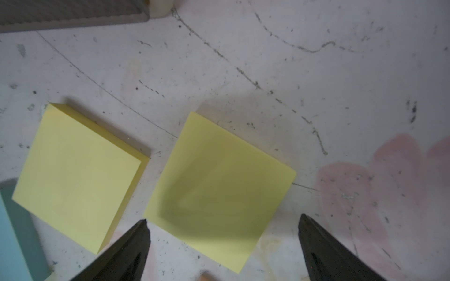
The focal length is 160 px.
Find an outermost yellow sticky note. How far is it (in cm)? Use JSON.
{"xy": [221, 189], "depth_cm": 10.5}
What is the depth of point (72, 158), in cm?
11.1
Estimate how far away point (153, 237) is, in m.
0.123
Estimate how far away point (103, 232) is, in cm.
11.4
